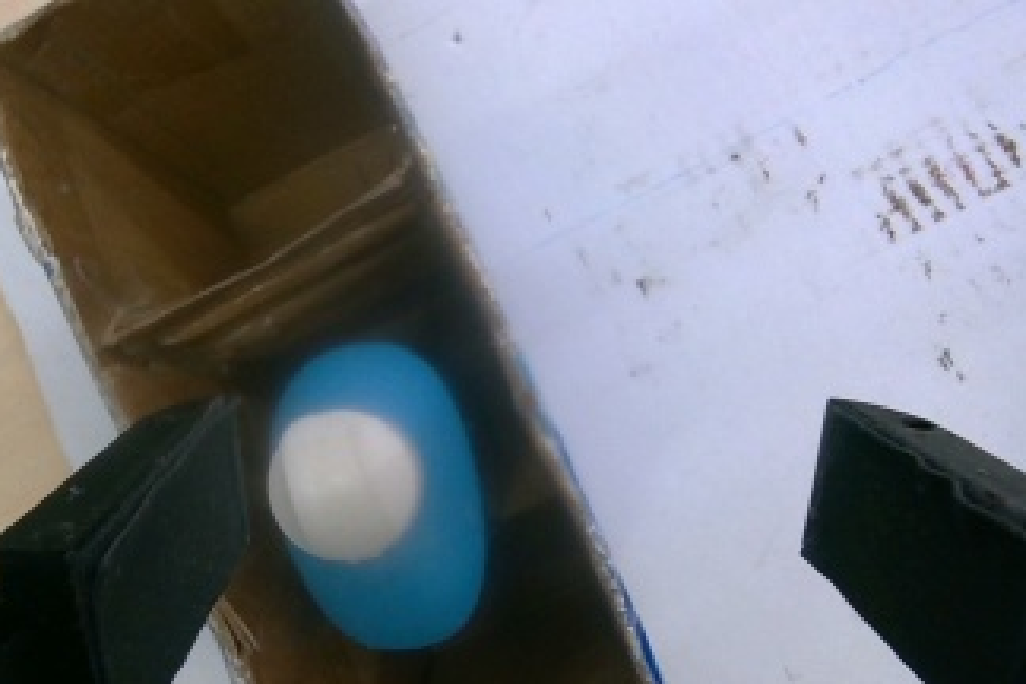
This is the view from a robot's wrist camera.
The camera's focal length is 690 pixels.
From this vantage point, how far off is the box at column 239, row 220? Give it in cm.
34.5 centimeters
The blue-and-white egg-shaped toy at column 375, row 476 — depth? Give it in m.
0.143 meters
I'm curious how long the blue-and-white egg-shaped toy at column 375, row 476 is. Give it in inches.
3.2 inches
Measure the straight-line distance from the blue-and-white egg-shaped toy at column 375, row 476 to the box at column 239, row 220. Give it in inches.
9.6 inches
